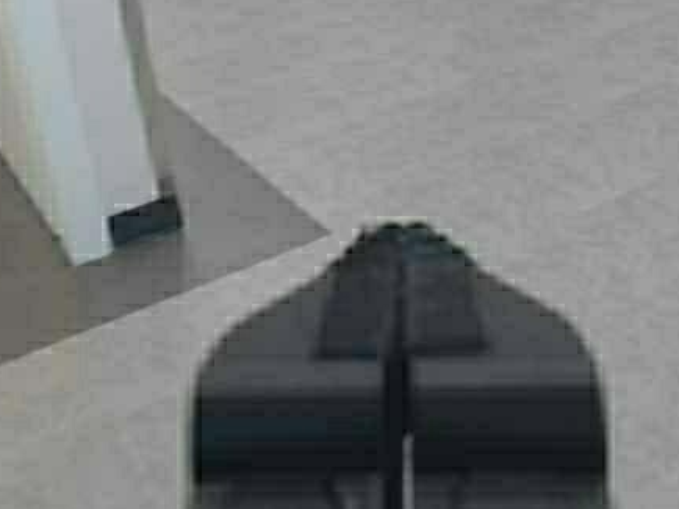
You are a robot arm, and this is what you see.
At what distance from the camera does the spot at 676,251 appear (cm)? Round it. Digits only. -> 205
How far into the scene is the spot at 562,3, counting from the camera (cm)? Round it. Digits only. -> 338
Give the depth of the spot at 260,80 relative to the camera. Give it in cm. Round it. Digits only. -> 301
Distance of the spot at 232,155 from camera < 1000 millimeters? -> No
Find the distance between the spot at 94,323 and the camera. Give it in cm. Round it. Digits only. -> 205
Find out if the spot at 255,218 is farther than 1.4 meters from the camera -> Yes
